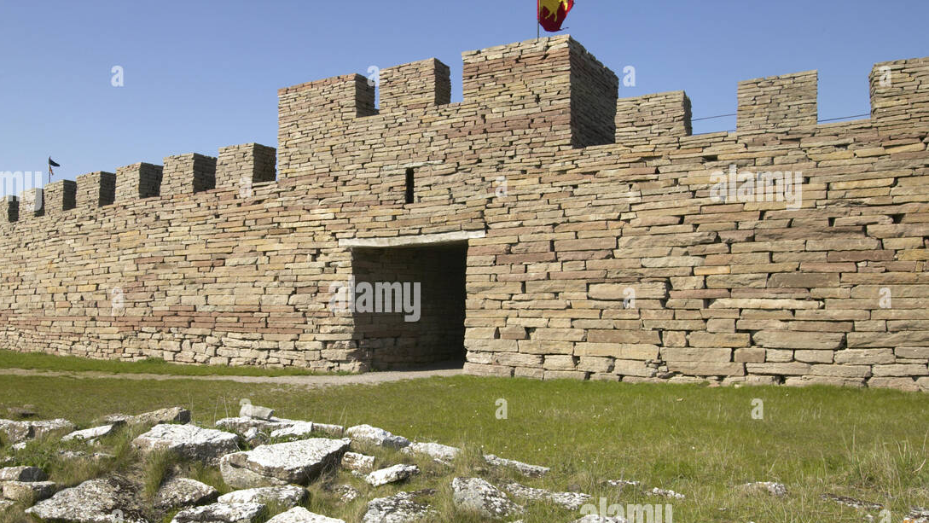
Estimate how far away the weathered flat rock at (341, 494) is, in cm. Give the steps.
Endpoints: (327, 484), (353, 500)
Physical size ≈ 26.3 cm
Size in pixels = √((353 - 327)² + (500 - 484)²) = 31 px
Focal length ≈ 690 px
Distance from the camera = focal length · physical size / size in pixels = 690 · 26.3 / 31 = 585.4 cm
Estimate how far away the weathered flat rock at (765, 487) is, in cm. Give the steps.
Endpoints: (744, 484), (787, 492)
Physical size ≈ 35.4 cm
Size in pixels = √((787 - 744)² + (492 - 484)²) = 44 px
Distance from the camera = focal length · physical size / size in pixels = 690 · 35.4 / 44 = 555.1 cm
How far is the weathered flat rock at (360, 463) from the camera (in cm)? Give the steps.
Endpoints: (340, 460), (374, 467)
Physical size ≈ 32.0 cm
Size in pixels = √((374 - 340)² + (467 - 460)²) = 35 px
Distance from the camera = focal length · physical size / size in pixels = 690 · 32.0 / 35 = 630.9 cm
